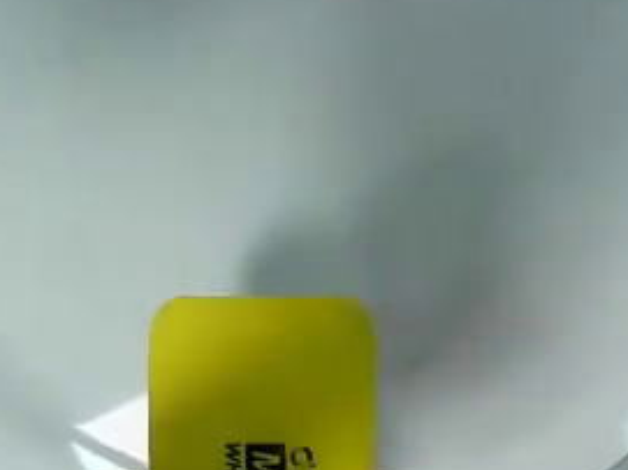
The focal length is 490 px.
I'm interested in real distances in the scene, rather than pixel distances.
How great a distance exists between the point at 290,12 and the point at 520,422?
0.191 meters

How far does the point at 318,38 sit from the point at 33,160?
0.126 m

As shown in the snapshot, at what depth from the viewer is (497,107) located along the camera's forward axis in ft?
0.625

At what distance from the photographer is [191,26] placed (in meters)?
0.186

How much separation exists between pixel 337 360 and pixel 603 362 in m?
0.151

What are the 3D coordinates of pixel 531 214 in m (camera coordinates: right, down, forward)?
(0.089, -0.010, 0.186)

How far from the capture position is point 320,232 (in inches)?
7.01

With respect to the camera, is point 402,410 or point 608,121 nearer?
point 402,410

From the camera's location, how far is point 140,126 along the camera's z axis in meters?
0.179

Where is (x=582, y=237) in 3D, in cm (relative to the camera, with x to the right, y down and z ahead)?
(11.5, -0.1, 18.7)

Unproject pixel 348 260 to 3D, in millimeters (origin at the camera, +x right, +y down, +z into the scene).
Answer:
(13, 9, 178)

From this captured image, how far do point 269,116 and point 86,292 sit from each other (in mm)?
97

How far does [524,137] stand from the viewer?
19.0cm

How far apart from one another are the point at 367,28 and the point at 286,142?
6.2 centimetres

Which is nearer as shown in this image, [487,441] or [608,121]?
[487,441]

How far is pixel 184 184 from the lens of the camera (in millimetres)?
177

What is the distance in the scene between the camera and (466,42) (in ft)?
0.635

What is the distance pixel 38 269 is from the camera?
6.61 inches

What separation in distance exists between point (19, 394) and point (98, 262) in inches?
2.53

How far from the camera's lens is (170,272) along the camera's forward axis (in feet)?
0.565
